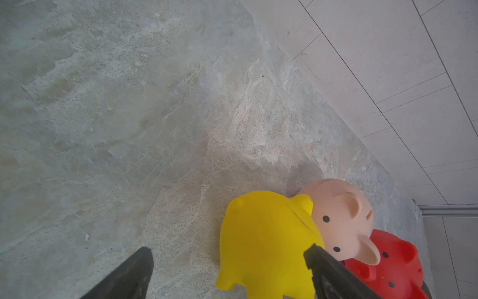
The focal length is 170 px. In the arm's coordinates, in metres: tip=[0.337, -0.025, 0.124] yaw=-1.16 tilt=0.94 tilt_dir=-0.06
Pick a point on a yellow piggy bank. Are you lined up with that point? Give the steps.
Yellow piggy bank: at (269, 231)
Where the gripper would land, going straight down: (179, 236)
Error right in the picture ≈ 0.058 m
Error up in the picture ≈ 0.006 m
Picture right, in the arm's axes = (cos(yaw), sin(yaw)) = (cos(-1.16), sin(-1.16)) = (0.399, -0.917)
Picture up, in the arm's axes = (-sin(yaw), cos(yaw)) = (0.917, 0.399)
Move = error right × picture right + error up × picture up = 0.058 × (0.399, -0.917) + 0.006 × (0.917, 0.399) = (0.029, -0.051) m
Goal = tip + move = (0.337, -0.025) + (0.029, -0.051) = (0.366, -0.076) m
Length of the move = √(0.029² + (-0.051)²) = 0.059 m
Lined up (within 0.02 m)? 0.059 ≥ 0.02, so no
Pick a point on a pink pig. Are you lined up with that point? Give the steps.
Pink pig: at (342, 213)
Where the gripper would land, going straight down: (179, 236)
Error right in the picture ≈ 0.170 m
Error up in the picture ≈ 0.022 m
Picture right, in the arm's axes = (cos(yaw), sin(yaw)) = (cos(-1.16), sin(-1.16)) = (0.399, -0.917)
Picture up, in the arm's axes = (-sin(yaw), cos(yaw)) = (0.917, 0.399)
Move = error right × picture right + error up × picture up = 0.170 × (0.399, -0.917) + 0.022 × (0.917, 0.399) = (0.088, -0.147) m
Goal = tip + move = (0.337, -0.025) + (0.088, -0.147) = (0.425, -0.172) m
Length of the move = √(0.088² + (-0.147)²) = 0.171 m
Lined up (within 0.02 m)? 0.171 ≥ 0.02, so no
